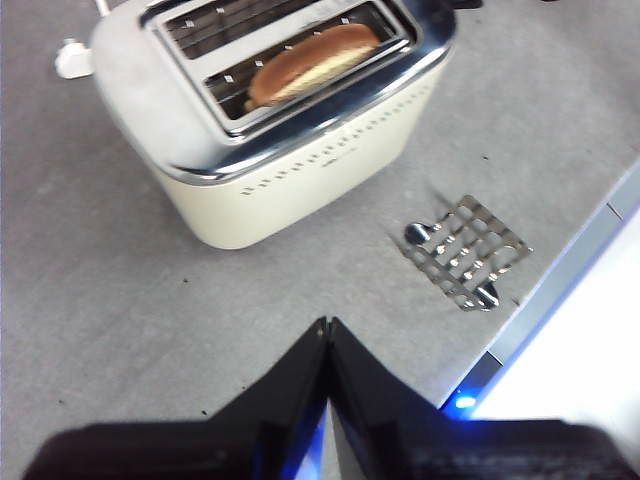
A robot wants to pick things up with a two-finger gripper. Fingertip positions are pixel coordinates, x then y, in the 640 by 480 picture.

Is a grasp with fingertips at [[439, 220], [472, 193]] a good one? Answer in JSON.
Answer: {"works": true}

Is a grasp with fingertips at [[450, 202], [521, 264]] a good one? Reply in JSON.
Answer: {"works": true}

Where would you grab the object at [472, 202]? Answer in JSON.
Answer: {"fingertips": [[456, 198], [519, 267]]}

